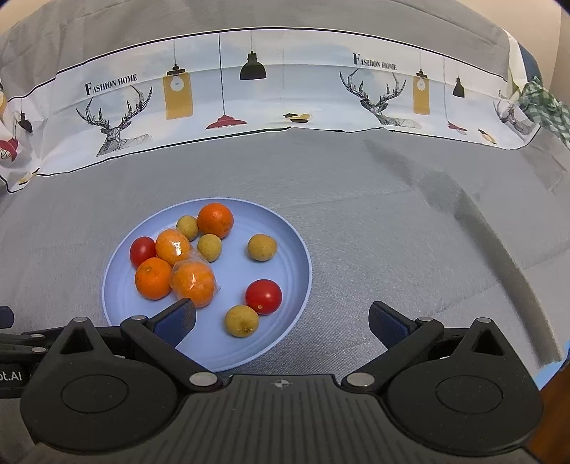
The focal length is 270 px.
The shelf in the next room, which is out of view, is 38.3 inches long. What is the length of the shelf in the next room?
The shelf in the next room is 38.3 inches long.

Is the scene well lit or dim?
The scene is well lit, with bright, fairly even light.

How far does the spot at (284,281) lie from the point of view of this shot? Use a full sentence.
Relative to the camera, the spot at (284,281) sits at a depth of 0.252 metres.

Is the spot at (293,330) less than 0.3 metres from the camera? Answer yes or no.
Yes

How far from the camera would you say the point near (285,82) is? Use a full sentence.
Relative to the camera, the point near (285,82) sits at a depth of 0.527 metres.

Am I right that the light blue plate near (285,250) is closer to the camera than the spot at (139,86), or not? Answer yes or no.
Yes

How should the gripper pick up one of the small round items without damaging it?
Close the fingers slowly around its sides and use only a light grip so it isn't squashed.

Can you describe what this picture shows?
A black two-fingered gripper is over a grey cloth with a printed white border, where a blue plate holds several small red, orange and yellowish-brown round items.

